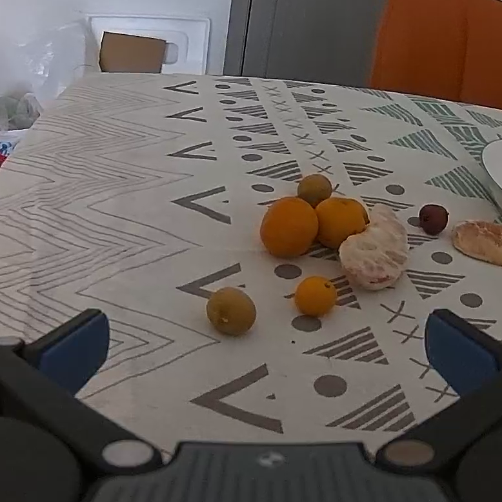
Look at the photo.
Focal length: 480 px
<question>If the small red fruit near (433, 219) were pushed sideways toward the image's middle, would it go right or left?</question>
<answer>left</answer>
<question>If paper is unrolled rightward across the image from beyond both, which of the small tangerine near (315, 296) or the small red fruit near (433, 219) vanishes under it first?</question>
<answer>the small tangerine</answer>
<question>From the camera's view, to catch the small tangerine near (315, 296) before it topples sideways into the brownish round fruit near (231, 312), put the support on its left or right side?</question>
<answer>left</answer>
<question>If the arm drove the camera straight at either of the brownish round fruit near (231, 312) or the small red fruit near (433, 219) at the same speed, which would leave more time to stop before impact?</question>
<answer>the small red fruit</answer>
